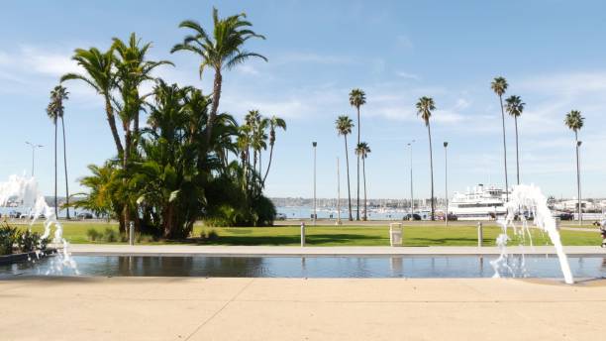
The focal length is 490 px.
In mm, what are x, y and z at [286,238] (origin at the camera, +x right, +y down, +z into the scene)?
(-950, 3946, 28391)

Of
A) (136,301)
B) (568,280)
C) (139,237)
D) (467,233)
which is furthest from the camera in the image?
(467,233)

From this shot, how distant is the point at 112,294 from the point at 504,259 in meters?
13.0

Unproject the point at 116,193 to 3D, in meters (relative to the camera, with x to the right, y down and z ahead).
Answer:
(-9.66, 1.20, 25.27)

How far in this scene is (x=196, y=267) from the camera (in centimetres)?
1533

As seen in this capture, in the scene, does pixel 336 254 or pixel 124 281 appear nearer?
pixel 124 281

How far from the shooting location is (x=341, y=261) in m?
16.8

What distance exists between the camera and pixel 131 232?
22.2 meters

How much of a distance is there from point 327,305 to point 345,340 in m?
2.37

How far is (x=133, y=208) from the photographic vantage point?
85.0ft

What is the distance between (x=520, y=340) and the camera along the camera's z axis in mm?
6535

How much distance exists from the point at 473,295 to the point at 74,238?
77.2 feet

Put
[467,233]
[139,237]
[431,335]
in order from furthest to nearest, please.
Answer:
1. [467,233]
2. [139,237]
3. [431,335]

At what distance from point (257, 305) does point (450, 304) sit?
3.52m

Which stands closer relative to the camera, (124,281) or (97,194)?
(124,281)

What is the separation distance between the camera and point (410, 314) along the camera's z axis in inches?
320

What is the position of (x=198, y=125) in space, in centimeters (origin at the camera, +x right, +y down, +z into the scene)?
(-597, -257, 2789)

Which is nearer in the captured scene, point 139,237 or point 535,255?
point 535,255

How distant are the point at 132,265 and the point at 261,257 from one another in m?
4.61

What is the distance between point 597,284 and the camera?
1108cm

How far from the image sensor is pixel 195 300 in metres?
9.34

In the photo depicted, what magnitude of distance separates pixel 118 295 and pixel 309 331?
4.64 meters

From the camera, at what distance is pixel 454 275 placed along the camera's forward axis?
532 inches
